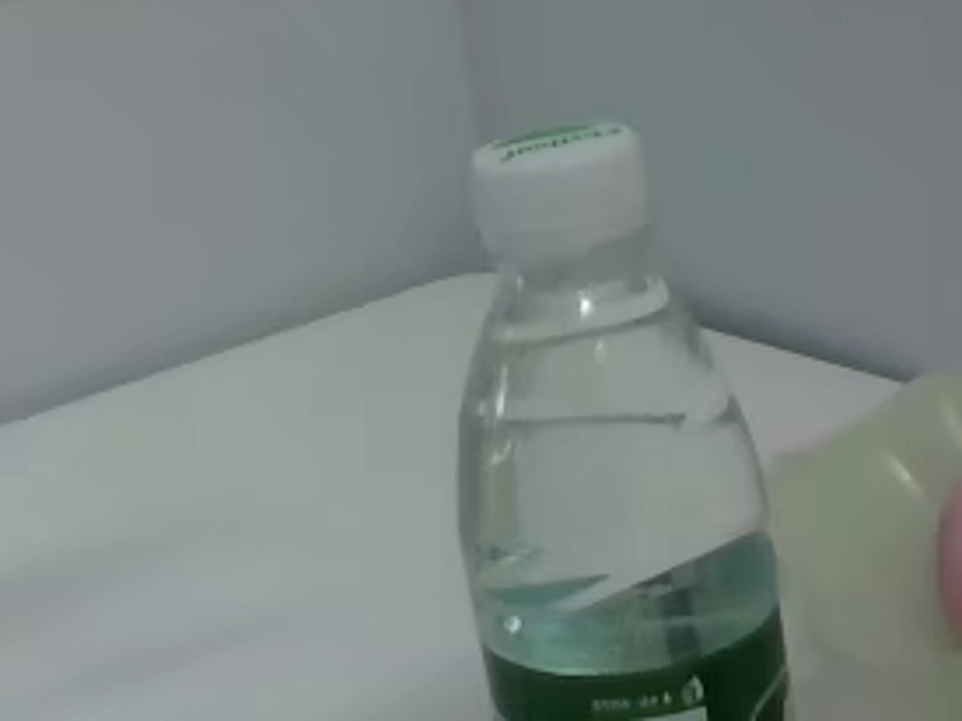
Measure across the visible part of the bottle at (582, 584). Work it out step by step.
Actual size ≈ 5.7 cm
Edges: (474, 599), (772, 558)
Apparent size = √((772 - 474)² + (599 - 558)²) = 301 px
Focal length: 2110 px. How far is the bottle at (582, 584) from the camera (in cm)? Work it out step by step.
Depth = focal length × actual size / apparent size = 2110 × 5.7 / 301 = 40.0 cm
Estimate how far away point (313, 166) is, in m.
0.941
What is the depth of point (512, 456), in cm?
40.0
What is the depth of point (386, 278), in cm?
97.0
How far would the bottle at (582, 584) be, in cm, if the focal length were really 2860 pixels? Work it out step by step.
Depth = focal length × actual size / apparent size = 2860 × 5.7 / 301 = 54.2 cm
